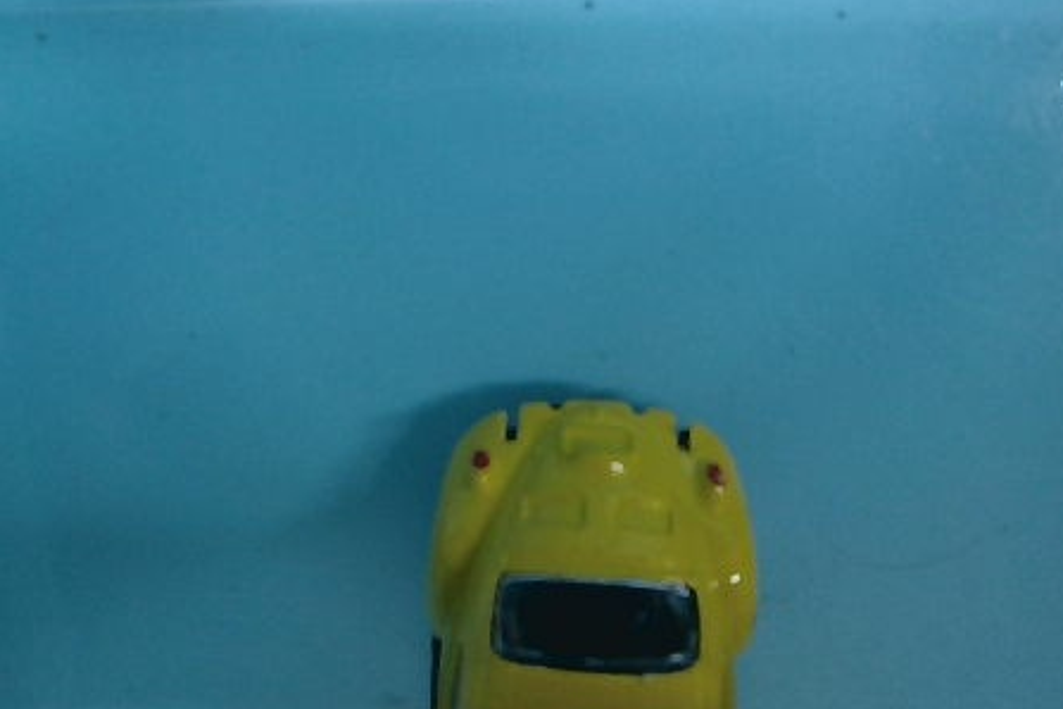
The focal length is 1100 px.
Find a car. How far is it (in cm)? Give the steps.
Location: (593, 543)
Opposite edges: (431, 593), (757, 593)
Size in the image = 757 - 431 = 326 px
Real size ~ 4.3 cm
Depth = focal length * real size / size in the image = 1100 * 4.3 / 326 = 14.5 cm
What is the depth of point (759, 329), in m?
0.169
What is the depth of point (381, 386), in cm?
17.3
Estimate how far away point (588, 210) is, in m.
0.167
